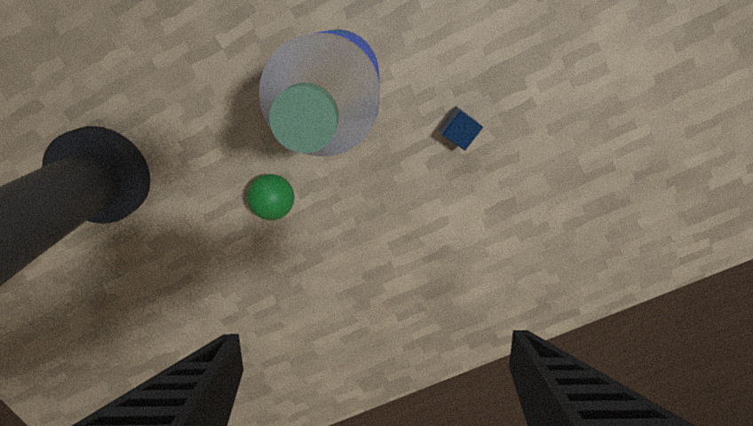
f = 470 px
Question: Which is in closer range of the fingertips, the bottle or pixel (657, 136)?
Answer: Looks like the bottle.

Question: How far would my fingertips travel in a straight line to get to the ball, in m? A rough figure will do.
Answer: Something like 0.31 m.

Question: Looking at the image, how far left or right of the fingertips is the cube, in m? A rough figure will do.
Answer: That's 0.07 m right.

